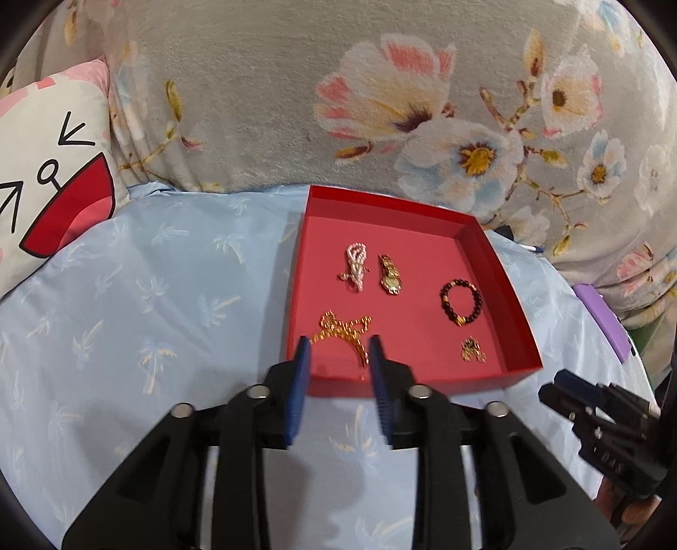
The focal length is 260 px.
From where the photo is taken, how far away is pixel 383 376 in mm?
89

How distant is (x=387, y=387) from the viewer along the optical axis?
82mm

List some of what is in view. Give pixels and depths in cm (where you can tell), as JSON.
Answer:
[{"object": "gold chain", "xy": [345, 334]}, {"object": "red tray", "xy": [482, 254], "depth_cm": 31.5}]

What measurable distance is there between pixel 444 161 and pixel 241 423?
41.9cm

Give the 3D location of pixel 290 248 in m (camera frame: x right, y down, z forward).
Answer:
(-0.057, -0.031, 0.307)

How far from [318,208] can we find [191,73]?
282 mm

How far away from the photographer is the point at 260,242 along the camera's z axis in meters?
0.306

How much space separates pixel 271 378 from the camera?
86 mm

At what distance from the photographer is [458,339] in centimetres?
25.5

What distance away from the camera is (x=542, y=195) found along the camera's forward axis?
37.5cm

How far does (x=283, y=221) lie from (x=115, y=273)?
231 millimetres

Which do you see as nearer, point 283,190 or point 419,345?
point 419,345

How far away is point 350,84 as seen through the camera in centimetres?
27.5

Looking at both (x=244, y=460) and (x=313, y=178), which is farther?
(x=313, y=178)

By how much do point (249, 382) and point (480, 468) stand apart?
17.8 cm

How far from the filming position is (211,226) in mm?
302

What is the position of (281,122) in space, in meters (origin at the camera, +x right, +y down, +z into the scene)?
(-0.082, -0.217, 0.319)

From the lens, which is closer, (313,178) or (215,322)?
(215,322)
